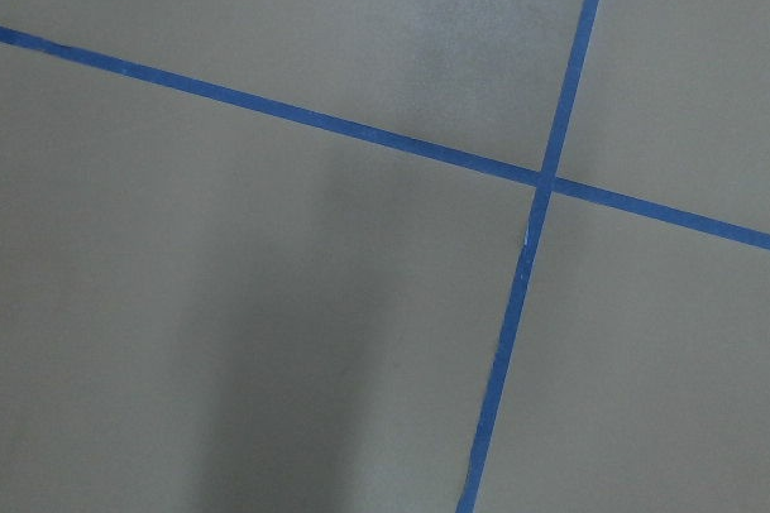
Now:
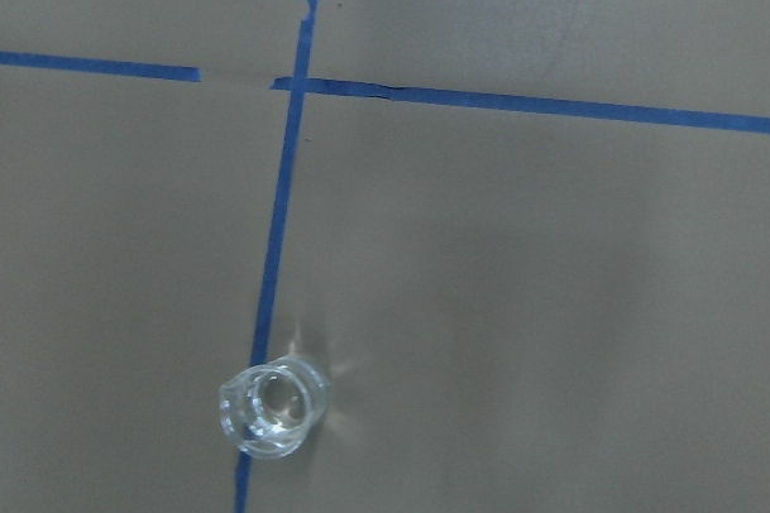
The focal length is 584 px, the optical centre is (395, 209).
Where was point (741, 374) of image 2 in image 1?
[319, 368]
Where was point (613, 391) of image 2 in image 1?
[199, 368]
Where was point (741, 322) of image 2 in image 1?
[330, 319]
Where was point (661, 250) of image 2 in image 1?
[273, 242]
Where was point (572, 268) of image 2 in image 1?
[187, 246]
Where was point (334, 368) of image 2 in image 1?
out of view
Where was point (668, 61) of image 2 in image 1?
[319, 68]
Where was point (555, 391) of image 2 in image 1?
[145, 360]
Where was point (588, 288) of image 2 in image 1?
[198, 267]
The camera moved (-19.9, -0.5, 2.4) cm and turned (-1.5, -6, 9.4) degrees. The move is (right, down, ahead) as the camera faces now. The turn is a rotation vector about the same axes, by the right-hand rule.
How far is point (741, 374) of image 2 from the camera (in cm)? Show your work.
Match in image 1: (319, 368)
Lens distortion: small
Without the rotation = (319, 368) rotated by (1.5, 6, -9.4) degrees = (406, 356)
Disparity in x = 406 - 741 = -335 px
Pixels from centre = 406 - 395 = 11 px
Depth = (focal length * move right - pixels from centre * move ahead) / disparity = (584 * (-19.9) - 11 * 2.4) / (-335) = (-11621.6 - 26.4) / (-335) = -11648 / (-335) = 34.8 cm
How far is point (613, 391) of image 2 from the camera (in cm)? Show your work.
Match in image 1: (199, 368)
Lens distortion: small
Without the rotation = (199, 368) rotated by (1.5, 6, -9.4) degrees = (292, 372)
Disparity in x = 292 - 613 = -321 px
Pixels from centre = 292 - 395 = -103 px
Depth = (focal length * move right - pixels from centre * move ahead) / disparity = (584 * (-19.9) - (-103) * 2.4) / (-321) = (-11621.6 - (-247.2)) / (-321) = -11374.4 / (-321) = 35.4 cm
